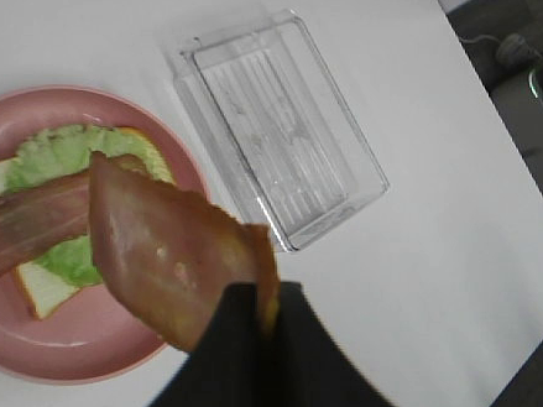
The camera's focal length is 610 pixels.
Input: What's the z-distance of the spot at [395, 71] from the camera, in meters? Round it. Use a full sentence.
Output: The spot at [395, 71] lies at roughly 0.69 meters from the camera.
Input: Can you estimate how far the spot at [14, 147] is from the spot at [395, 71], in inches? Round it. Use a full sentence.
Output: A straight line from the spot at [395, 71] to the spot at [14, 147] would be 17 inches long.
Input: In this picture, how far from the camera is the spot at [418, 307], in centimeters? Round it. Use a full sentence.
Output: The spot at [418, 307] is at a depth of 62 centimeters.
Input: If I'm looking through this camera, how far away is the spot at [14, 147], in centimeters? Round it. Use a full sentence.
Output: The distance from the camera to the spot at [14, 147] is 44 centimeters.
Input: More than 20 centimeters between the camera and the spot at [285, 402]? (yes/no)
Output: No
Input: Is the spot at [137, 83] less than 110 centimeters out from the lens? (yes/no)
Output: Yes
